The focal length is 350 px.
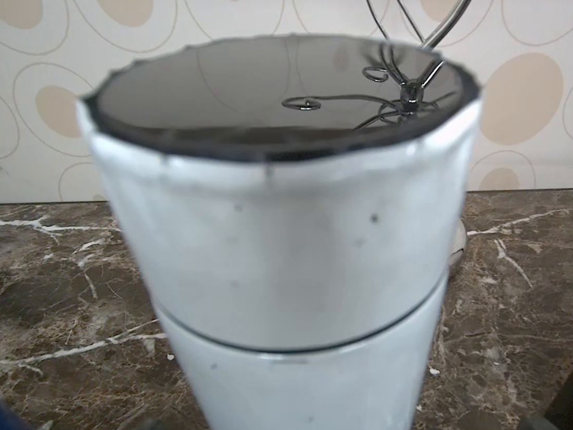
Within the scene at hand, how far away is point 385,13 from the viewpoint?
1.244 feet

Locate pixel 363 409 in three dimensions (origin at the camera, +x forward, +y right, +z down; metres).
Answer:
(0.062, 0.014, 0.034)

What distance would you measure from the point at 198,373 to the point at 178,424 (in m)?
0.218

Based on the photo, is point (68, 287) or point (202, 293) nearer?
point (202, 293)

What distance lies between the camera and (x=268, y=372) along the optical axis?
0.052 metres

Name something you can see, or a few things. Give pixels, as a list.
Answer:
- dark lid (252,96)

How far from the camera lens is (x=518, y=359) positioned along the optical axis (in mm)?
241

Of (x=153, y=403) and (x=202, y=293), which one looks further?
(x=153, y=403)

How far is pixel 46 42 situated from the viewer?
0.436m

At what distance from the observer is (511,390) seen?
223mm

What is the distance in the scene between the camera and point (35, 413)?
0.875 feet

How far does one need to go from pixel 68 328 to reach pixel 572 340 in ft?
1.389

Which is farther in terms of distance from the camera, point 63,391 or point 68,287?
point 68,287

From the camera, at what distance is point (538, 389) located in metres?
0.221

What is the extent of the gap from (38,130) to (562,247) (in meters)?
0.628

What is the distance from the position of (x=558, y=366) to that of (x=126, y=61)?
1.670 ft

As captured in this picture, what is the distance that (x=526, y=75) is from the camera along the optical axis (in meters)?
0.387

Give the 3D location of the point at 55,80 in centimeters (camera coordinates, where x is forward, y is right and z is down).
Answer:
(45.8, -25.7, -14.1)
